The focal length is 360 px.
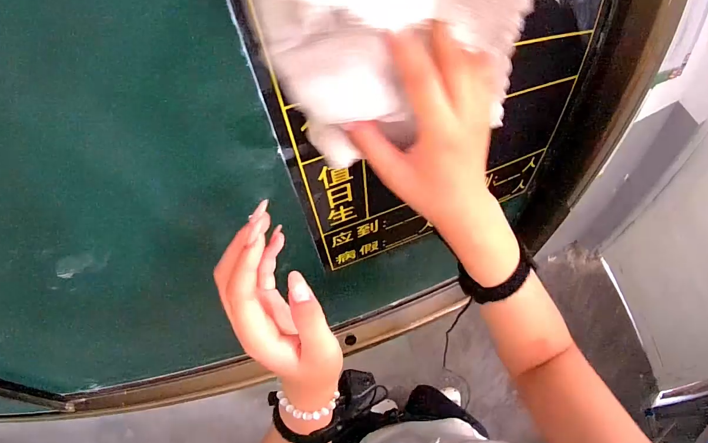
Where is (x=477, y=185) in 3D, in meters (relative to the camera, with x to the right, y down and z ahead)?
(0.084, -0.024, 0.234)

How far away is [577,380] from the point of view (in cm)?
27.7

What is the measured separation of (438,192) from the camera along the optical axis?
0.746 ft

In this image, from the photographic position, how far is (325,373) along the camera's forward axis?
9.08 inches

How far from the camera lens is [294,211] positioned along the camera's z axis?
299mm

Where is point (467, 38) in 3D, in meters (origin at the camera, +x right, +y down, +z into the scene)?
(0.062, -0.095, 0.167)

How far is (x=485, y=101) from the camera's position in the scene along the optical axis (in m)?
0.214

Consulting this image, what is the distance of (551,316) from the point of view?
0.317 m

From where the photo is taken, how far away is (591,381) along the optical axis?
0.268 meters

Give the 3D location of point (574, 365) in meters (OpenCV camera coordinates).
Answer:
(0.221, 0.142, 0.289)

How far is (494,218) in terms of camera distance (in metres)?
0.261

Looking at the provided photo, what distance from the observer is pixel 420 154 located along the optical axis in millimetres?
214
